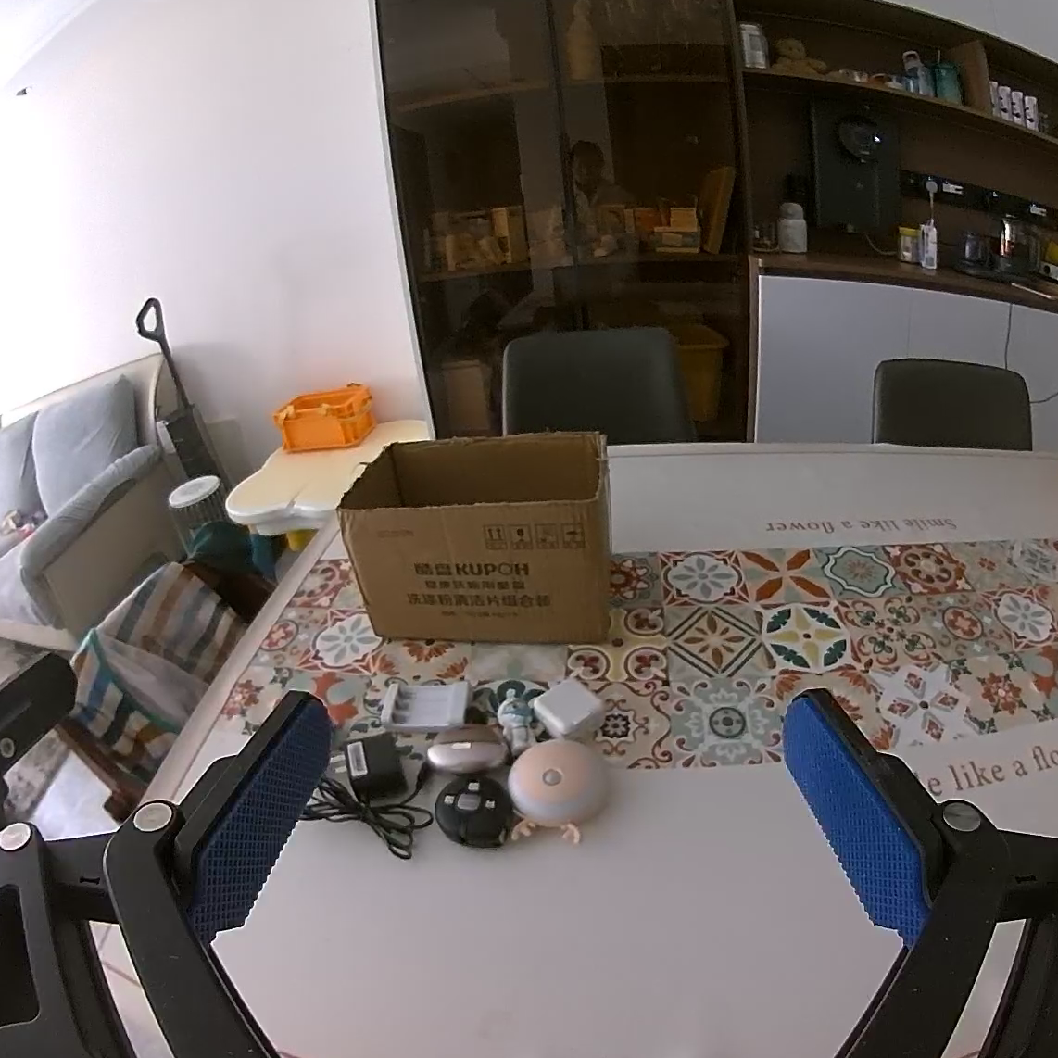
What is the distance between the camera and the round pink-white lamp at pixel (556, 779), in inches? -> Its depth is about 14.6 inches.
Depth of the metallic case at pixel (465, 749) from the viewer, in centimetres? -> That's 40.1 centimetres.
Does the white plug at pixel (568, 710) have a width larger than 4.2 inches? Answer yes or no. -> no
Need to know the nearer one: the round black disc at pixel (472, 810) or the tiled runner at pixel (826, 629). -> The round black disc sits closer.
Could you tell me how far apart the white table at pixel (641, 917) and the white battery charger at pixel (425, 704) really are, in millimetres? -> That's roughly 259 millimetres.
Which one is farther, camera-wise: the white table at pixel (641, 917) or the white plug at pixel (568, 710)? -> The white plug is more distant.
